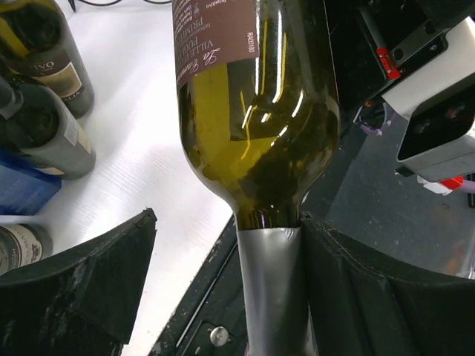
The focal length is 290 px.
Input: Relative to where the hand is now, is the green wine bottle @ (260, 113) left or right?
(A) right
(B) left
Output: (A) right
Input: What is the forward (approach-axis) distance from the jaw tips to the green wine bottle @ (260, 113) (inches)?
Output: 0.3 inches
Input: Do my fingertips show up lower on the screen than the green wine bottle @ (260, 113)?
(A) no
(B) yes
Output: (B) yes
